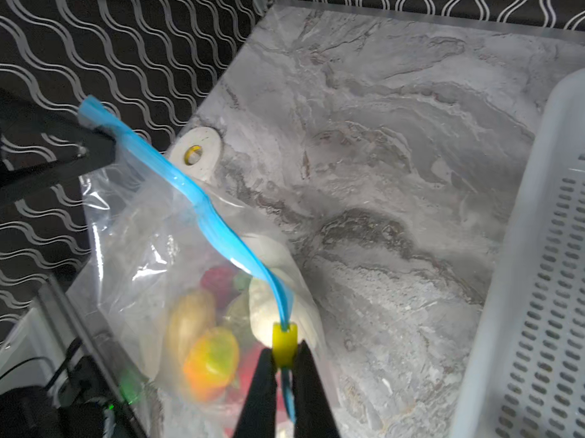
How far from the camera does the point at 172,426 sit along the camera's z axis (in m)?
0.379

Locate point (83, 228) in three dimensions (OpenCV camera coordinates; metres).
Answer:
(-0.429, 0.016, 0.564)

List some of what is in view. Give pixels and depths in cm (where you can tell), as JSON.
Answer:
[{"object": "yellow slider", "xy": [284, 338], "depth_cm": 9.2}, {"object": "blue zipper", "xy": [202, 208]}]

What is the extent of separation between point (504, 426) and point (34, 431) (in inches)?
18.10

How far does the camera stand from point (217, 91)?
56.7cm

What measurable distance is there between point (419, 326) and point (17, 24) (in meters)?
0.640

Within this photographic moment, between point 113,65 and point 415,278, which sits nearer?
point 415,278

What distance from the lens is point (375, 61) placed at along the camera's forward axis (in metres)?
0.454

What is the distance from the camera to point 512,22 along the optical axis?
417 millimetres

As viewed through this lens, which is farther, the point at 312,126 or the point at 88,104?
the point at 312,126

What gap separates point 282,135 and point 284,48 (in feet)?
0.645

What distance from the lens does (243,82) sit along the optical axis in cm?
54.9

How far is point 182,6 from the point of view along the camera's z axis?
0.521m

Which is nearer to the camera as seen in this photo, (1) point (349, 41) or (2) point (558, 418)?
(2) point (558, 418)

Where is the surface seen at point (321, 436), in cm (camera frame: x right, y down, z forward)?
(0.6, 4.3, 6.3)

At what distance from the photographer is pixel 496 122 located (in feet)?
1.174

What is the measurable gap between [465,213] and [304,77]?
0.338m

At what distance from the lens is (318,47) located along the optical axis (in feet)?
1.670
